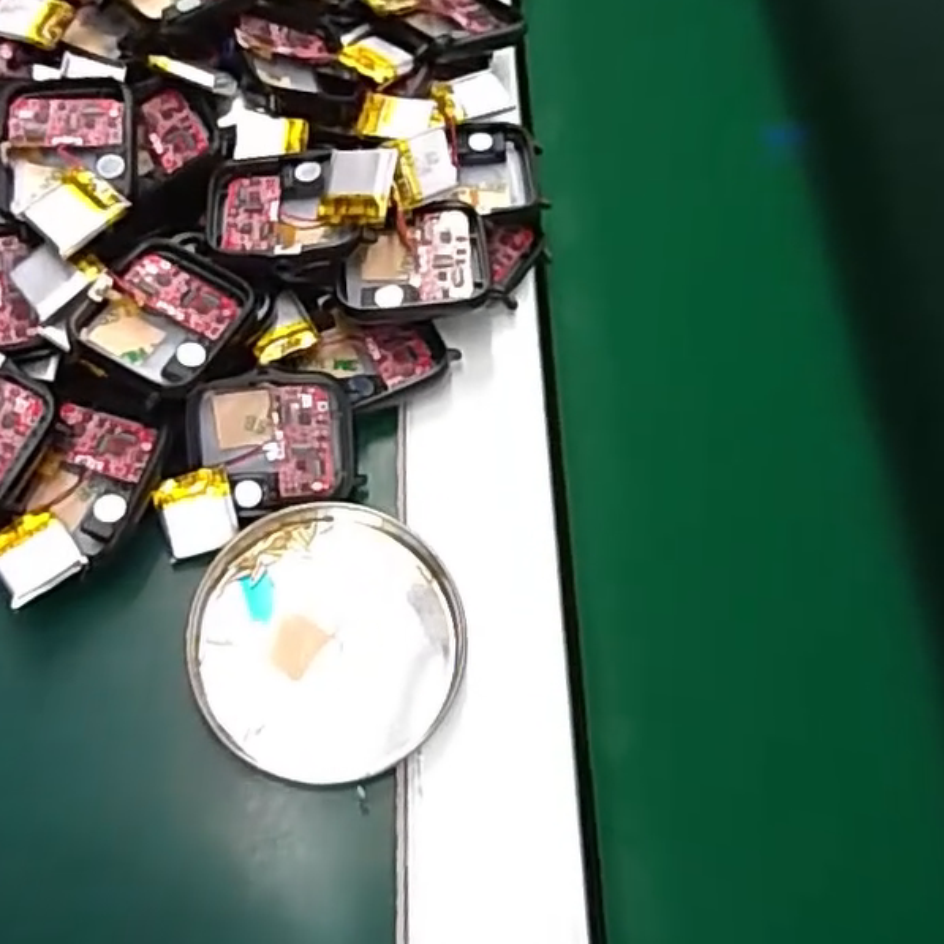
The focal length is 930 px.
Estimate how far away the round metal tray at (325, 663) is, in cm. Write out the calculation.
Opposite edges: (323, 502), (321, 789)
Physical size ≈ 7.2 cm
Size in pixels = √((323 - 321)² + (789 - 502)²) = 287 px
Depth = focal length · physical size / size in pixels = 930 · 7.2 / 287 = 23.3 cm
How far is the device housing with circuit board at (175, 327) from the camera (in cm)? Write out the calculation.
Opposite edges: (96, 282), (231, 349)
Physical size ≈ 3.9 cm
Size in pixels = √((231 - 96)² + (349 - 282)²) = 151 px
Depth = focal length · physical size / size in pixels = 930 · 3.9 / 151 = 24.0 cm
